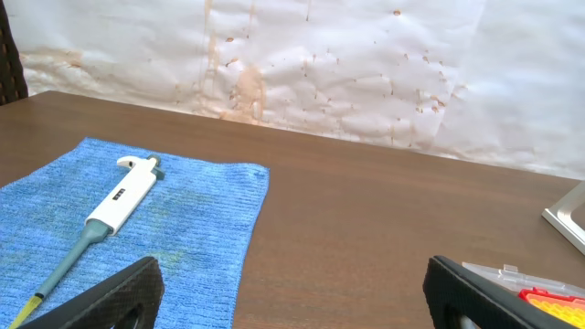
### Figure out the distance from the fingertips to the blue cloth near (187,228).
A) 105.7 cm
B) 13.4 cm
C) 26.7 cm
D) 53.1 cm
C) 26.7 cm

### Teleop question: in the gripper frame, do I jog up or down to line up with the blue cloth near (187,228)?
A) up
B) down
B) down

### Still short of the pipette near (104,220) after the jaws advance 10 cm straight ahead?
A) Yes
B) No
A) Yes

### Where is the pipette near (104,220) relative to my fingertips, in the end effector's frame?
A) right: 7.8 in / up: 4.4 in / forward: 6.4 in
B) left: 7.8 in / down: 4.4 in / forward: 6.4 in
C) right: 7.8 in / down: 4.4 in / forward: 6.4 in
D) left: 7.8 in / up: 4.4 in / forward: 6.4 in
B) left: 7.8 in / down: 4.4 in / forward: 6.4 in

